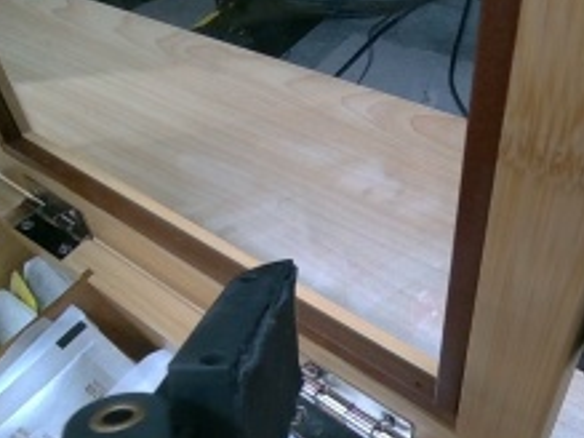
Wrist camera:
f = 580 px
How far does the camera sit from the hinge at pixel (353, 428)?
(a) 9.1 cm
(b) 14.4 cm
(b) 14.4 cm
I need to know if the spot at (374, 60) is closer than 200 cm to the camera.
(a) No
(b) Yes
(b) Yes
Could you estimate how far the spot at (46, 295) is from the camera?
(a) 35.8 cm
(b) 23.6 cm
(b) 23.6 cm
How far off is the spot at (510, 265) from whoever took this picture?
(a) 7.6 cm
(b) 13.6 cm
(a) 7.6 cm
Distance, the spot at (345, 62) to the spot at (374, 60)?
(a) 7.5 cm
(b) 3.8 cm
(a) 7.5 cm
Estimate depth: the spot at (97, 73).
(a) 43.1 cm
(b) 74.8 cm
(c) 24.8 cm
(a) 43.1 cm
